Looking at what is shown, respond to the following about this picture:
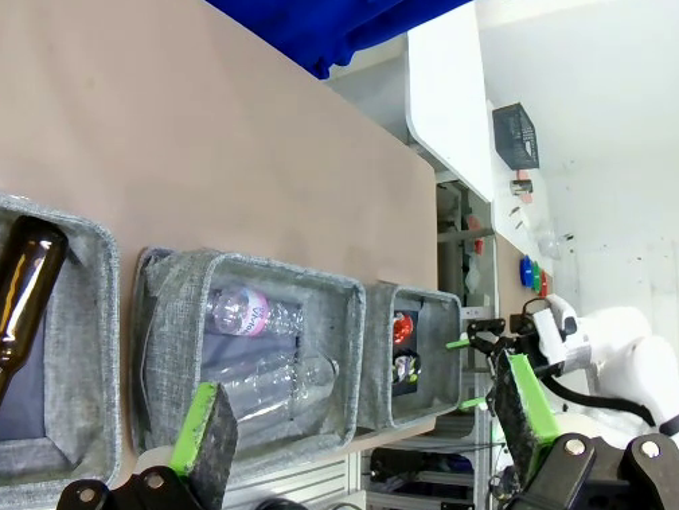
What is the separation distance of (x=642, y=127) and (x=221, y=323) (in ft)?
9.55

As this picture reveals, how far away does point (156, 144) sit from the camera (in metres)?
0.50

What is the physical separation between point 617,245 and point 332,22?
2.91 m

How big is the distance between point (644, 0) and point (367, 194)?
1692mm

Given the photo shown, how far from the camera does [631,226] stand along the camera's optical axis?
2.90 meters

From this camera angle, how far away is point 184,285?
41.4 centimetres

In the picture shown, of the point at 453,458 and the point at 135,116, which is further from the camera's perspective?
the point at 453,458

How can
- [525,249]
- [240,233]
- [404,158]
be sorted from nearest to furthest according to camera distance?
[240,233], [404,158], [525,249]

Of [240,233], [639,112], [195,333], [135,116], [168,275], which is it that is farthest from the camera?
[639,112]

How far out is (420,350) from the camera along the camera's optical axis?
948 mm

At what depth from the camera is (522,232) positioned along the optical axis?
215.0cm

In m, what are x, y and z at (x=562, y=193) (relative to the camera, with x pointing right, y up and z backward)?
(1.594, 0.441, -3.220)

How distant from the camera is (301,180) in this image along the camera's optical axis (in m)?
0.71

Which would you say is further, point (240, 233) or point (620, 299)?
point (620, 299)

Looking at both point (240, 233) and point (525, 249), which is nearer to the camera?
point (240, 233)

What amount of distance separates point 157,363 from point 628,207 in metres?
3.33

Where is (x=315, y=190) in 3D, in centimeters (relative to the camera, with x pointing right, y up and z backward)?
(-3.7, 9.8, -73.6)

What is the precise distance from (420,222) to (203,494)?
956mm

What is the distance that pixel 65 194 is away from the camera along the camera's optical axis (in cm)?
40.7

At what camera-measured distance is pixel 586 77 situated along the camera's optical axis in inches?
84.56

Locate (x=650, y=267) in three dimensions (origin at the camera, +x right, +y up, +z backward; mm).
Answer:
(2077, -84, -2807)

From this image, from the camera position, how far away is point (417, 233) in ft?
3.35

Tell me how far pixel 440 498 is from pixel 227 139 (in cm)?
186.9
